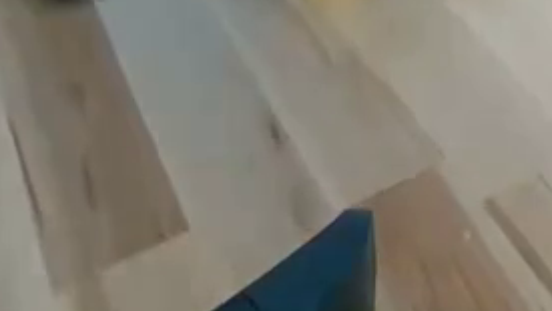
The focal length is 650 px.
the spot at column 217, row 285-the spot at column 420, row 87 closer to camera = spot at column 217, row 285
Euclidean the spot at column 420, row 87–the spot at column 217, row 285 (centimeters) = 10.5
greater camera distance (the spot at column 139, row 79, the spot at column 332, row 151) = spot at column 139, row 79
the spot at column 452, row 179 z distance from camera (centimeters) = 22.2
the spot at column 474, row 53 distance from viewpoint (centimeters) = 25.6
